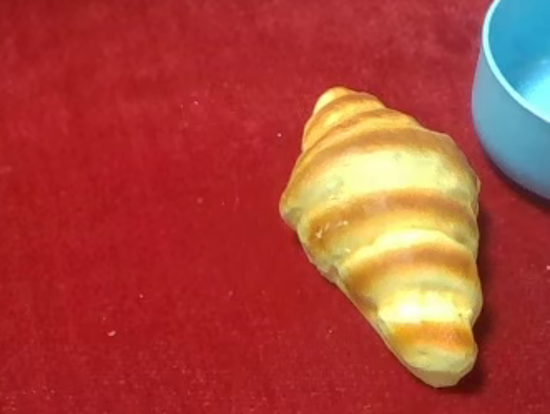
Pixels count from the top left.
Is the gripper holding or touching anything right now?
nothing that can be seen
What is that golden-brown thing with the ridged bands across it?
a croissant
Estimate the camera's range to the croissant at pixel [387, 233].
Roughly 38.1 centimetres from the viewpoint.
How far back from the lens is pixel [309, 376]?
That's 38.1 centimetres.
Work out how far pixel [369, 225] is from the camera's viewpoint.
Depth: 38.3 centimetres.
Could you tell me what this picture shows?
A croissant lies on a red cloth-like surface, with part of a round light-blue container at the upper right edge.
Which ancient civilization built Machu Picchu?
The Inca built Machu Picchu.
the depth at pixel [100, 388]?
37.2 centimetres from the camera.
